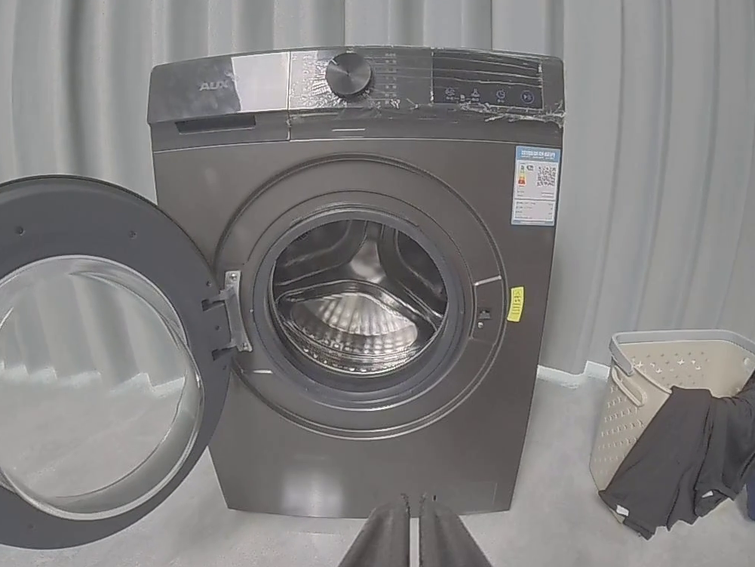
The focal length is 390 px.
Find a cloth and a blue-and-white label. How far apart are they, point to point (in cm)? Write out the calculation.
Cloth: pixel (704, 447), depth ≈ 53.9 cm
Blue-and-white label: pixel (538, 164), depth ≈ 51.8 cm
Gap in the image plane ≈ 54.8 cm
Depth gap = 53.9 − 51.8 = 2.1 cm
Straight-line distance = √(gap in the image plane² + depth gap²) = √(54.8² + 2.1²) = 54.8 cm
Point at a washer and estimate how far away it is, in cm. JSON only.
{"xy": [378, 169], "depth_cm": 52.1}
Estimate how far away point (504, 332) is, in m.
0.604
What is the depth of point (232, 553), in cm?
64.2
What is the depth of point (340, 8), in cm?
90.9
